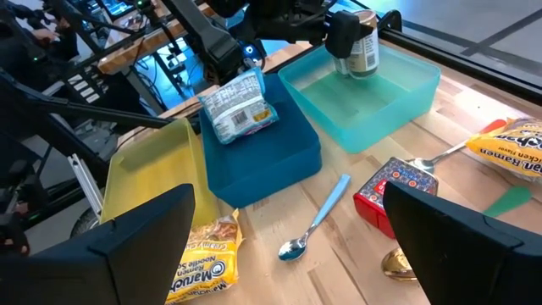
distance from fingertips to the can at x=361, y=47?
~441 mm
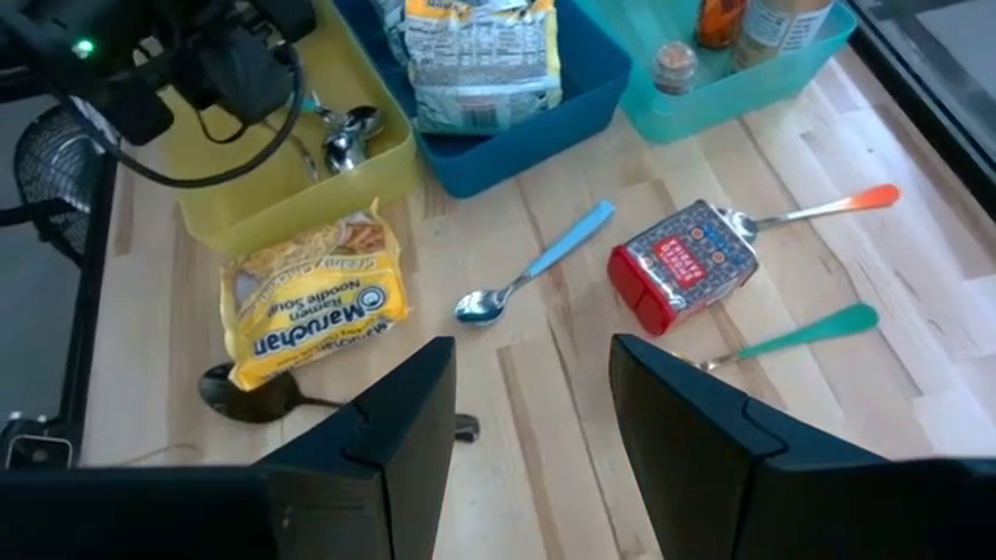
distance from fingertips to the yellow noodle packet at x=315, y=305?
~285 mm
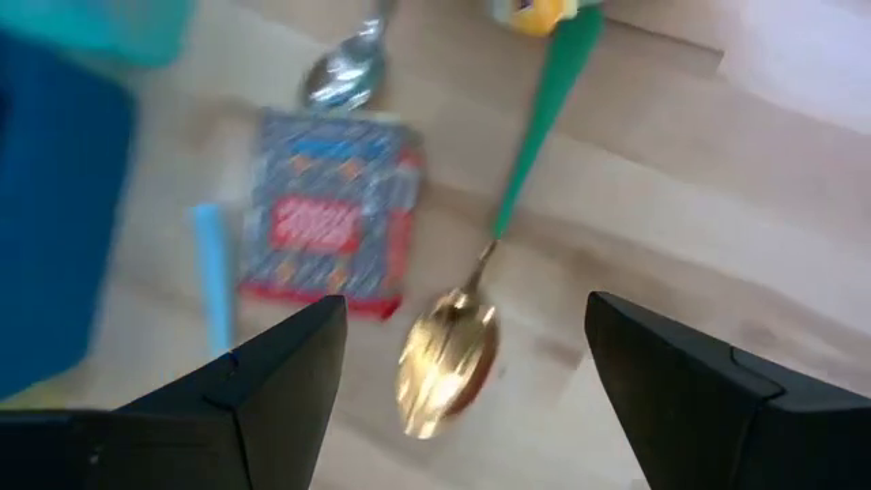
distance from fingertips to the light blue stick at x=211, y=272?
~173 mm
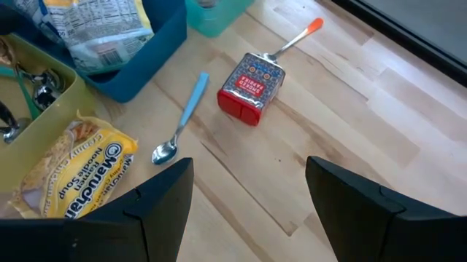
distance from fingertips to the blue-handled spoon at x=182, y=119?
~255 mm
